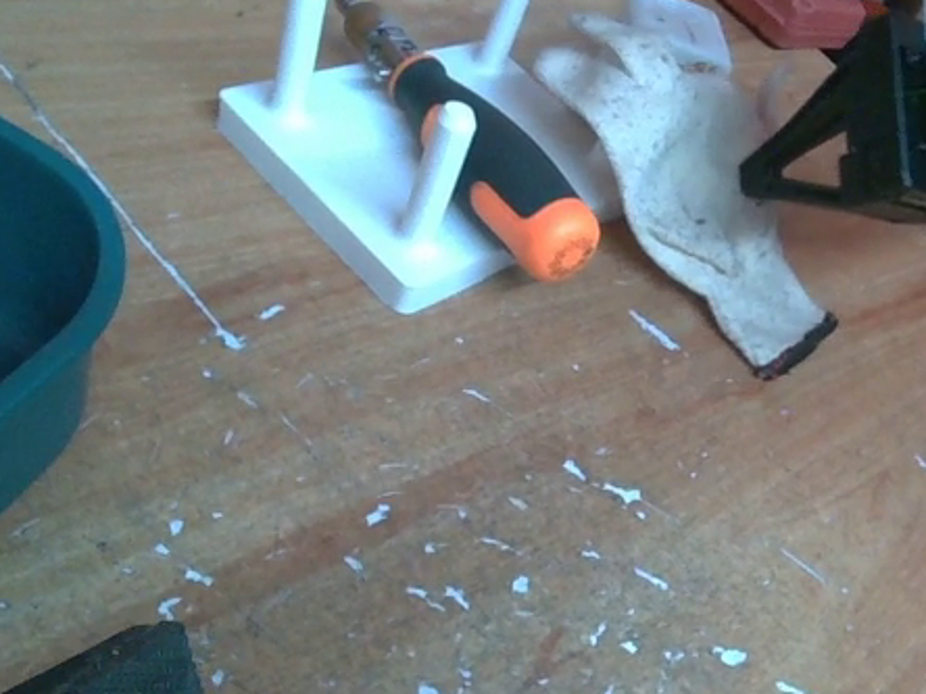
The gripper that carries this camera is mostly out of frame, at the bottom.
how should the end effector move to reach the teal tray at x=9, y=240, relative to itself
Roughly is fine.
left 15 cm / up 1 cm / forward 14 cm
